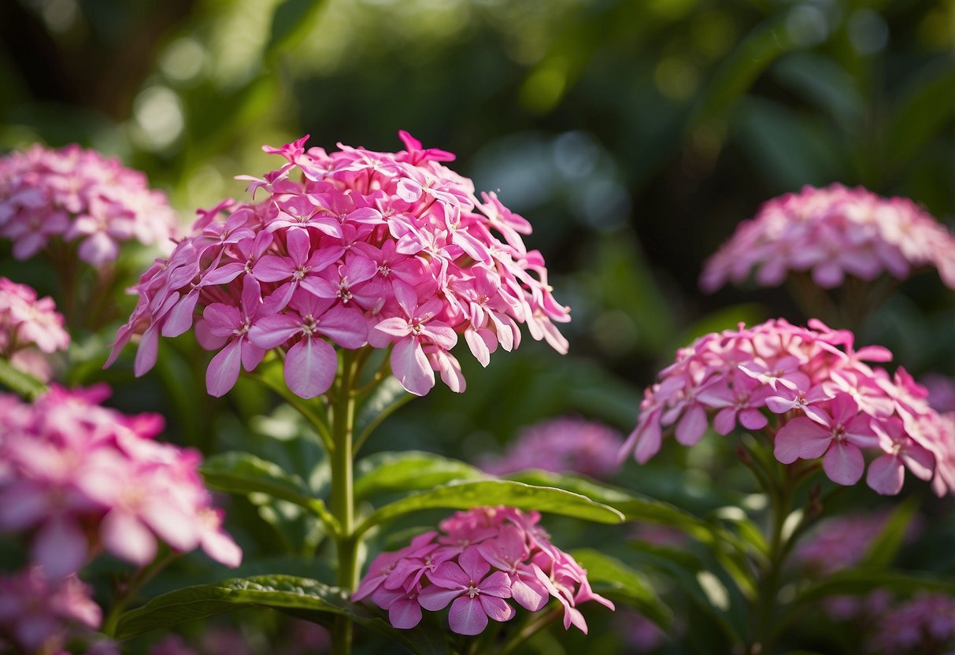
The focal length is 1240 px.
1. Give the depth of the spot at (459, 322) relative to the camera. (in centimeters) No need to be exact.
31 centimeters
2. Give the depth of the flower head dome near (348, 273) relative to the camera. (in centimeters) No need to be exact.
30 centimeters
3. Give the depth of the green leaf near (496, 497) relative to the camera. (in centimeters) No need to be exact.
32 centimeters
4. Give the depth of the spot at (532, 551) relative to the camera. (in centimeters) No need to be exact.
33 centimeters
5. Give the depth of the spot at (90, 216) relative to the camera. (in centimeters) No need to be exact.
39 centimeters
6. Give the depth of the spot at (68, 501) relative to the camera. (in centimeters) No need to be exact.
23 centimeters
